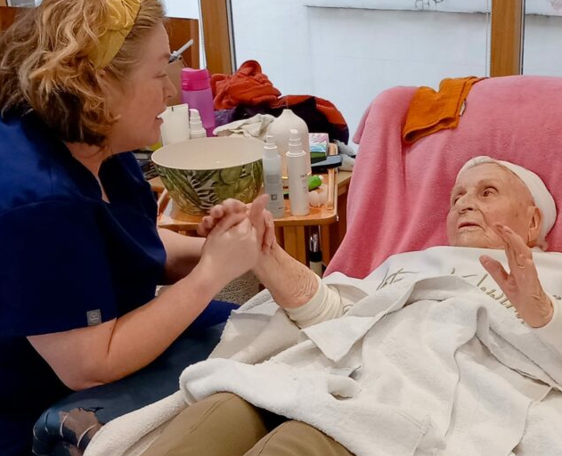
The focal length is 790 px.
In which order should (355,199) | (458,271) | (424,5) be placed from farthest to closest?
(424,5) > (355,199) > (458,271)

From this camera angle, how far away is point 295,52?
3415 mm

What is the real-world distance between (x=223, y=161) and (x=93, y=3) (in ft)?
2.22

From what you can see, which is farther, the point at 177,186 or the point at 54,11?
the point at 177,186

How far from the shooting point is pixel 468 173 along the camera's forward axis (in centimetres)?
172

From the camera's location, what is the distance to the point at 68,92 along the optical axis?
121 centimetres

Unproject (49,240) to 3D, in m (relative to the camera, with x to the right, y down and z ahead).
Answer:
(-0.35, 0.02, 1.19)

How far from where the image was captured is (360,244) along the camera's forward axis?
1844 millimetres

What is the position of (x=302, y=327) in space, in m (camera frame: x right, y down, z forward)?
(0.04, 0.19, 1.55)

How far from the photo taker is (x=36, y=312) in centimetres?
120

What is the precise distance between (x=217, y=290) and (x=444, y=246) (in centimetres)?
56

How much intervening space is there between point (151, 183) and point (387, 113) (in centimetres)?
67

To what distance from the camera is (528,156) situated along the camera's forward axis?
5.75 feet

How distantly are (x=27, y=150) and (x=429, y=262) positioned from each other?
0.85 meters

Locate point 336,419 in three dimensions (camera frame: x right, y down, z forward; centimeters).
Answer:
(8, 28, 117)

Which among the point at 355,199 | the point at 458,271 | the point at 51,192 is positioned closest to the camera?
the point at 51,192

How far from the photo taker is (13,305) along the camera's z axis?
3.92 feet

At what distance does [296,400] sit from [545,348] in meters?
0.49

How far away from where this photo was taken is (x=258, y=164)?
1785mm

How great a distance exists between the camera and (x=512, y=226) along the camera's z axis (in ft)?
5.37

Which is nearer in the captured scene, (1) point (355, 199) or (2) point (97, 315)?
(2) point (97, 315)

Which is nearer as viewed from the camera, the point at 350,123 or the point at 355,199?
the point at 355,199

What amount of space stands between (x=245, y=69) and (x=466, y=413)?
1.63 meters
